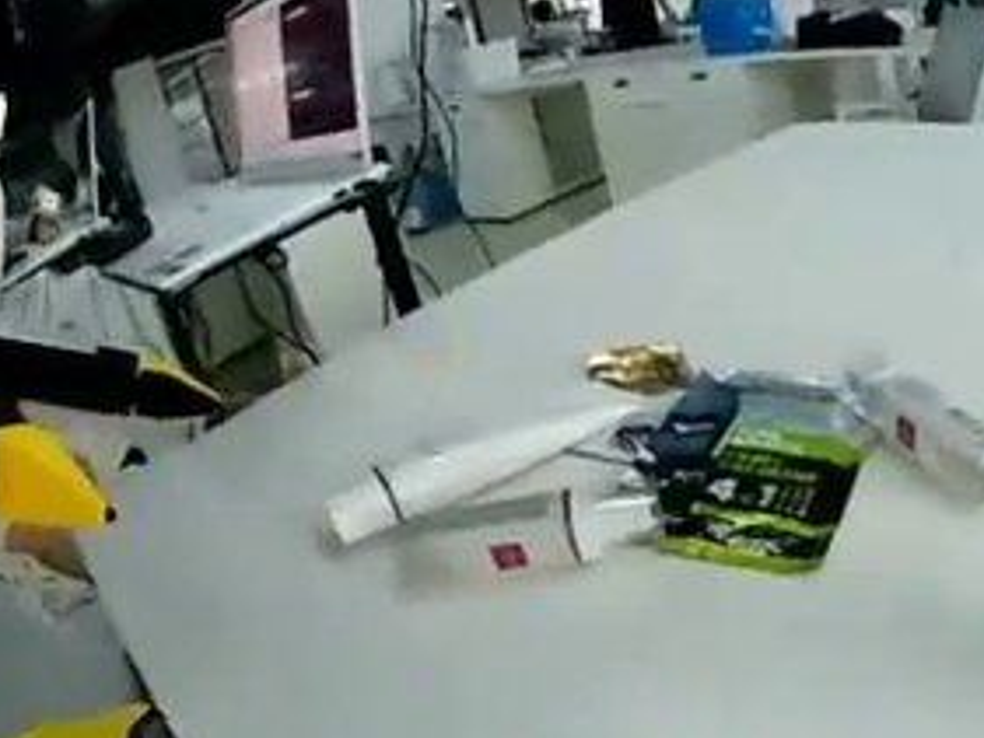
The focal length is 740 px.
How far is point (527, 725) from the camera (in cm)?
25.7
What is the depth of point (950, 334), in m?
0.446
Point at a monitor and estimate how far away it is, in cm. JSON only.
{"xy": [288, 106], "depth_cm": 77.2}
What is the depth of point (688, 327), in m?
0.541
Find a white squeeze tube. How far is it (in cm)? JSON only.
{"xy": [418, 484], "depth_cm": 38.2}
